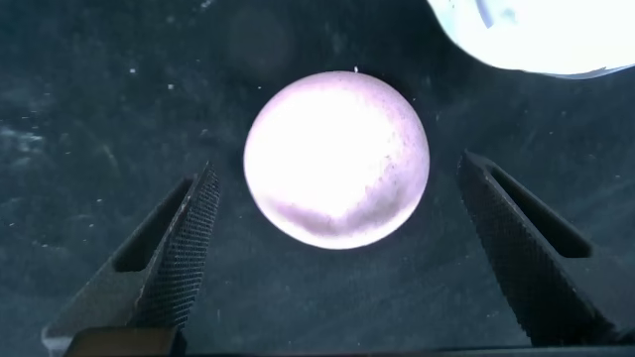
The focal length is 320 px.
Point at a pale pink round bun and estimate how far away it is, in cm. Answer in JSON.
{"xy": [338, 154], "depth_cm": 9.8}
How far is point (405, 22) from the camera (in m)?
0.12
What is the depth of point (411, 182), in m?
0.11
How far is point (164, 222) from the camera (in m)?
0.09
